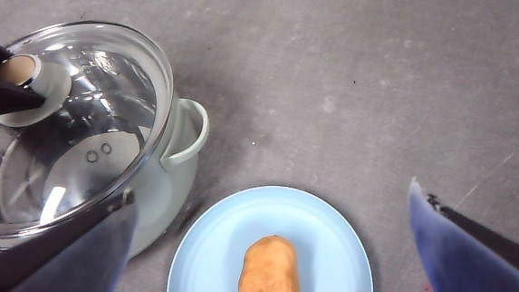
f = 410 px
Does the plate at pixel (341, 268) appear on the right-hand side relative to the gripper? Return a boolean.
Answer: True
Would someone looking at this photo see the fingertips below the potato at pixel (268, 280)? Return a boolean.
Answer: False
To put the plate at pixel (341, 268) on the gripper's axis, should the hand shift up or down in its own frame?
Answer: down
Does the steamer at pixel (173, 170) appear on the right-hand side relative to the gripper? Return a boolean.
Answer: False
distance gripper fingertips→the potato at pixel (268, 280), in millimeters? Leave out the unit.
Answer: 264
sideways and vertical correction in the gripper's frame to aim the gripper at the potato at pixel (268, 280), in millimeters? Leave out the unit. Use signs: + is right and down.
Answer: (-6, 195)
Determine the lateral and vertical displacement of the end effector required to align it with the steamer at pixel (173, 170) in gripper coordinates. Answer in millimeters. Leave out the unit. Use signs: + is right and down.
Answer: (-100, 118)
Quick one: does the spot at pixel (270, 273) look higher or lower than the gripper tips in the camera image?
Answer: Lower
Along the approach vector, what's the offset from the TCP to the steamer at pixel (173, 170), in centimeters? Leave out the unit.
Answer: 24.5
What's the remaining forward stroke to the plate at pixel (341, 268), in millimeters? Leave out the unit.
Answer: 225
